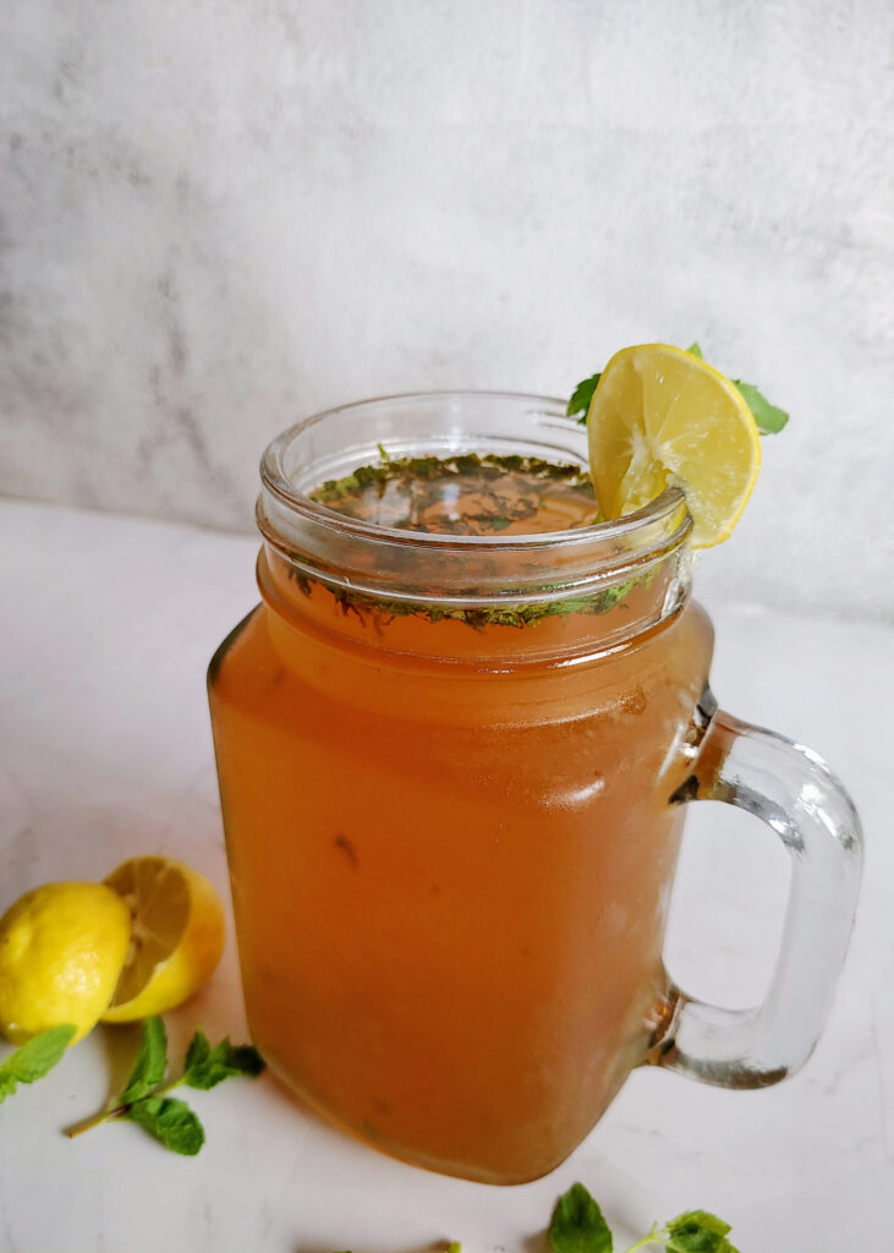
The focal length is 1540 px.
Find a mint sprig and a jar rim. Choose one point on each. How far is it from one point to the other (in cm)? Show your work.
Mint sprig: pixel (746, 392), depth ≈ 27.1 cm
Jar rim: pixel (458, 542), depth ≈ 23.8 cm
Difference across the image ≈ 5.8 cm
Depth difference = 27.1 - 23.8 = 3.3 cm
Total distance = sqrt(difference across the image^2 + depth difference^2) = sqrt(5.8^2 + 3.3^2) = 6.7 cm
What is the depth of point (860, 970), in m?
0.340
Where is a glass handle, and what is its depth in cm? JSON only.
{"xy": [806, 919], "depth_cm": 27.2}
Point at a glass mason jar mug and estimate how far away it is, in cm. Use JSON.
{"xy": [491, 806], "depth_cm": 24.7}
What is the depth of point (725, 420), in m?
0.248
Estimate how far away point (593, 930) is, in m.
0.262
